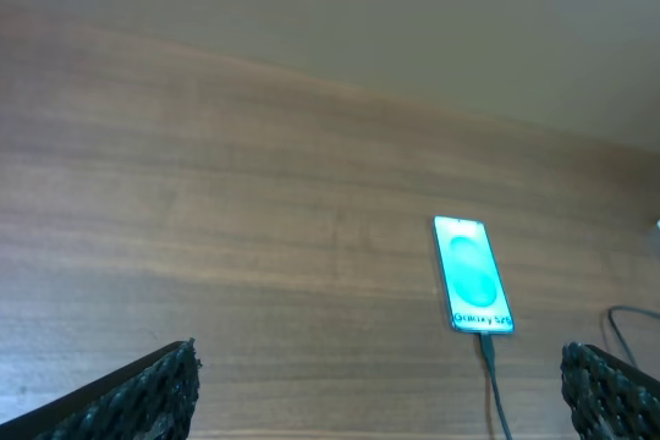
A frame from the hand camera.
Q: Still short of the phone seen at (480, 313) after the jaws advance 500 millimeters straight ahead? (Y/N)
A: N
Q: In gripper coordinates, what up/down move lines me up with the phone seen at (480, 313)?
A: You'd move 189 millimeters down.
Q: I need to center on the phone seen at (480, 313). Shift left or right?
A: Right, that's it.
